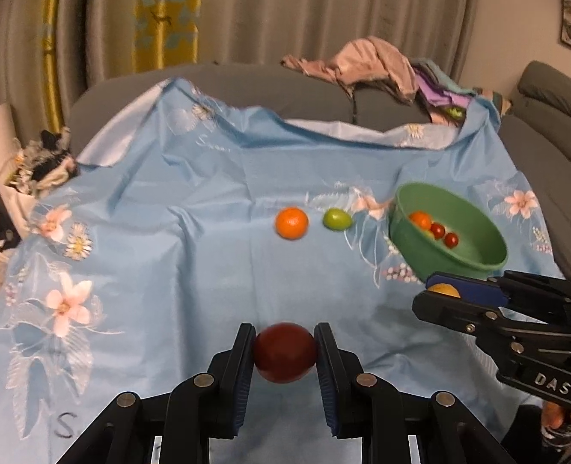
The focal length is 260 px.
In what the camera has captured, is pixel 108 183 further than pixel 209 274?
Yes

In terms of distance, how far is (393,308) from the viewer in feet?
0.95

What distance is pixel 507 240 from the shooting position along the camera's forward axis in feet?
1.60

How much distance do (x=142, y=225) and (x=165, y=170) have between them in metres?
0.20

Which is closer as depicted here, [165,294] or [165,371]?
[165,371]

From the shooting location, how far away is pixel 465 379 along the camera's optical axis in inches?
7.65

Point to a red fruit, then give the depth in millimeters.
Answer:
(285, 352), 98 millimeters

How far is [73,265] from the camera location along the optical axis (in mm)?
277

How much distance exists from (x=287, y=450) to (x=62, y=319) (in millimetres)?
292

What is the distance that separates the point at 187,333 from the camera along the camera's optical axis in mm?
228

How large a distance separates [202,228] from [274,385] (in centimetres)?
24.0

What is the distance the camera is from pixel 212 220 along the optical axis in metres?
0.38

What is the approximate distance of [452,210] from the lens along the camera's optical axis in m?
0.42

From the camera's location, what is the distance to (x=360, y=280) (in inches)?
12.97

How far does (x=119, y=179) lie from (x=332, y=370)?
50.8cm

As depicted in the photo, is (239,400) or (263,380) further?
(263,380)

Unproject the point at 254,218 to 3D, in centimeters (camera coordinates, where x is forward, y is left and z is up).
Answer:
(39.3, 4.6, 2.0)

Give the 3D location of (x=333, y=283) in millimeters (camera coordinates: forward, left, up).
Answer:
(322, -60, -63)
